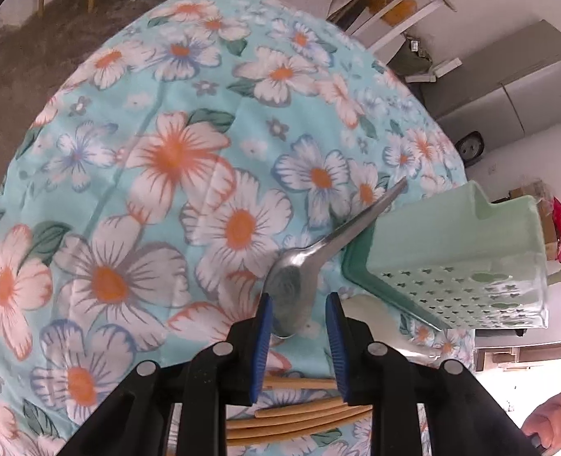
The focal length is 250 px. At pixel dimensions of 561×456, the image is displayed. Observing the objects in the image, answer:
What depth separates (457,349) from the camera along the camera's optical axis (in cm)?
24.4

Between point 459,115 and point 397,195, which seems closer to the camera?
point 397,195

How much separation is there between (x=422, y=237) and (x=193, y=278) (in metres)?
0.130

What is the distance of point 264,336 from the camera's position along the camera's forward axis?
87mm

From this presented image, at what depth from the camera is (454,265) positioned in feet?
0.394

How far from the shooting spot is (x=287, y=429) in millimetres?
121

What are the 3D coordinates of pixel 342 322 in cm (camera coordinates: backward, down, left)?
(-9.3, 3.7, -2.4)

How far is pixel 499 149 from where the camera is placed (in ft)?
4.906

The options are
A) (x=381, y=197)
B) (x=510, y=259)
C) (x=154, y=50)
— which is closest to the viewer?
(x=510, y=259)

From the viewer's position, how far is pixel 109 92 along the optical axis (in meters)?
0.119

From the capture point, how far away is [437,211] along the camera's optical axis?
0.133 m

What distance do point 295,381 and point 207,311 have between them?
70mm

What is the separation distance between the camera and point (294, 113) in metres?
0.170

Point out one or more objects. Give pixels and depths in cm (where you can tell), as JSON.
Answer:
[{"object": "floral tablecloth", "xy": [139, 194], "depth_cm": 11.0}, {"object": "grey fridge", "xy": [521, 87]}, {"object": "mint-green perforated utensil holder", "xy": [455, 252], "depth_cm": 11.3}, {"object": "metal spoon", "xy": [291, 289], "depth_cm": 13.8}]

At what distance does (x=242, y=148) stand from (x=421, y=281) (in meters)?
0.149

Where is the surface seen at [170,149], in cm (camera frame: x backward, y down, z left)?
(-12.3, -4.3, 6.0)

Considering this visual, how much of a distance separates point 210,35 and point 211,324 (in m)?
0.218

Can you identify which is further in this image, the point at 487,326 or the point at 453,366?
the point at 487,326
